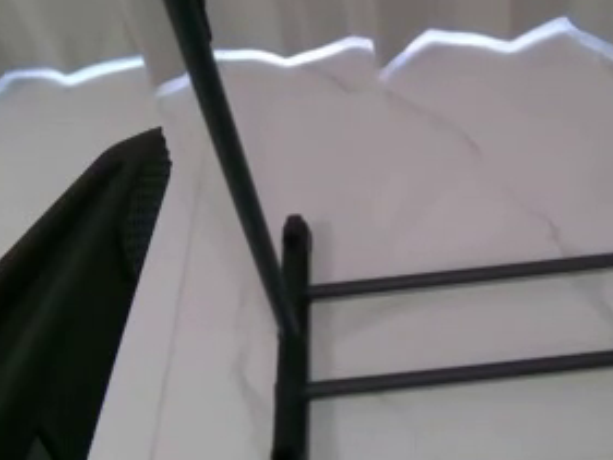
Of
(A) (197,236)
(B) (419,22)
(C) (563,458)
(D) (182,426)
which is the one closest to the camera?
(C) (563,458)

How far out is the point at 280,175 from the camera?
1.14 meters

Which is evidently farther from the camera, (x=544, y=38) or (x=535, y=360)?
(x=544, y=38)

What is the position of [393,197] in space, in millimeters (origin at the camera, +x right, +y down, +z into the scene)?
(136, -50, 1065)

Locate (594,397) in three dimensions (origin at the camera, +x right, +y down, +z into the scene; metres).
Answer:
(0.336, 0.196, 0.805)

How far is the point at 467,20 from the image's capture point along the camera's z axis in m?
1.26

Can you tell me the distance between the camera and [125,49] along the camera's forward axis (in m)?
1.33

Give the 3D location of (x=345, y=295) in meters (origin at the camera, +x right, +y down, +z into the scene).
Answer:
(0.056, 0.087, 0.957)

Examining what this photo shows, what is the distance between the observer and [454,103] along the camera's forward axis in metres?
1.19

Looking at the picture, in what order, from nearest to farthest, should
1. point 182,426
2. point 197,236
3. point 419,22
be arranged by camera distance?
1. point 182,426
2. point 197,236
3. point 419,22

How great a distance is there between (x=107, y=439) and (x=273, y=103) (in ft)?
2.06

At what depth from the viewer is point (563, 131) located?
109.5 centimetres

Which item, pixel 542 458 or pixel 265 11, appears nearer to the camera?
pixel 542 458

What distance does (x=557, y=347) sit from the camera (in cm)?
85.5

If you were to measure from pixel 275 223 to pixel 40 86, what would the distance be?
0.62 m

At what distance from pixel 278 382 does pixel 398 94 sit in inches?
23.13

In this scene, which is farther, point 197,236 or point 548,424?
point 197,236

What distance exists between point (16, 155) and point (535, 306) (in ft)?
2.98

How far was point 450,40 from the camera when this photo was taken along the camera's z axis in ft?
4.22

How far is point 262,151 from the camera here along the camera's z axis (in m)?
1.18

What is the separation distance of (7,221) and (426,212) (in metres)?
0.66

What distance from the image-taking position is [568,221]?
97.8cm

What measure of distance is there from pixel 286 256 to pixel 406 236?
0.17 m
